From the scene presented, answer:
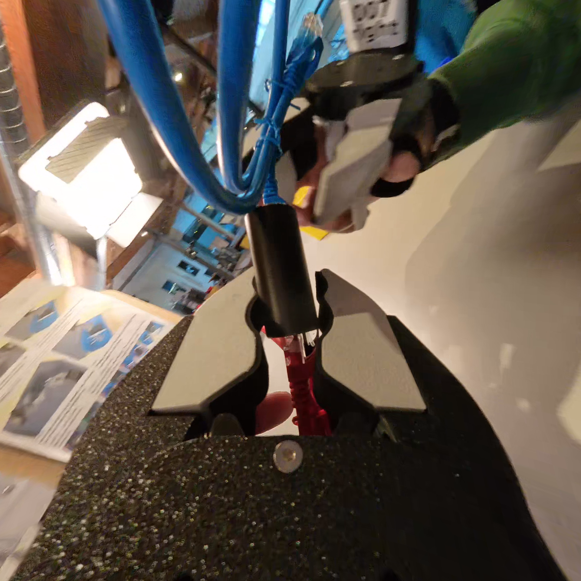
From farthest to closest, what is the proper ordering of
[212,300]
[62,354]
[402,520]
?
[62,354] → [212,300] → [402,520]

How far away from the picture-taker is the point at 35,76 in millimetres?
1903

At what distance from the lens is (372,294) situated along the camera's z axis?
0.314m

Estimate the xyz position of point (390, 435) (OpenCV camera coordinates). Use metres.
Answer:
(0.024, 0.034, 0.057)

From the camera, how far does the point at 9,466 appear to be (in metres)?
0.392

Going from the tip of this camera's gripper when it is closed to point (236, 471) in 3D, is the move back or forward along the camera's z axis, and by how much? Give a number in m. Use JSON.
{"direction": "back", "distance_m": 0.096}

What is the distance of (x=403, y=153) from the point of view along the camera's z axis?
151mm

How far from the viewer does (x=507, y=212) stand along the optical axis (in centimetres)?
21.5

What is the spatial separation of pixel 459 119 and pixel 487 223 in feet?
0.311

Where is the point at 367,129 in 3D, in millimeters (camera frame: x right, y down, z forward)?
(41, -85, 130)

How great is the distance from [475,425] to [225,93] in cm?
10.5

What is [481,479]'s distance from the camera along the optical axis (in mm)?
50

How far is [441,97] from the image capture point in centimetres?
18.5

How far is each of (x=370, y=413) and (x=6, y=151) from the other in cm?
298.2

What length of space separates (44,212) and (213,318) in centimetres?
59.6

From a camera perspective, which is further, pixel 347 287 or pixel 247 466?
pixel 347 287

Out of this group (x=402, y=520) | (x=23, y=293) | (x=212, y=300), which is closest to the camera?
(x=402, y=520)

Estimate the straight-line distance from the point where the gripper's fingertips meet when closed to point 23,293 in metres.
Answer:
0.751

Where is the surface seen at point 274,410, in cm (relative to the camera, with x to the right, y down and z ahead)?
(-0.8, 5.7, 11.7)

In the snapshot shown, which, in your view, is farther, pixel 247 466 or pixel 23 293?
pixel 23 293

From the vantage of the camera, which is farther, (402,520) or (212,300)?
(212,300)

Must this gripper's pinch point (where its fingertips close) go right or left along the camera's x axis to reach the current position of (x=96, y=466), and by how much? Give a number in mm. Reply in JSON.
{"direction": "left", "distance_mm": 40}

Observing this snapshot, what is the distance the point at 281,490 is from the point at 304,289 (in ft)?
0.201

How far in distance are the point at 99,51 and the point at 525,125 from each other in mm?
2709

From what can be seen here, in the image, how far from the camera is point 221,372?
71mm

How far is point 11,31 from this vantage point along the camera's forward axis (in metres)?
1.650

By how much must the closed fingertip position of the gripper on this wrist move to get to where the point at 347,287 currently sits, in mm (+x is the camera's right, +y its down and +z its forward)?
(26, 9, -34)
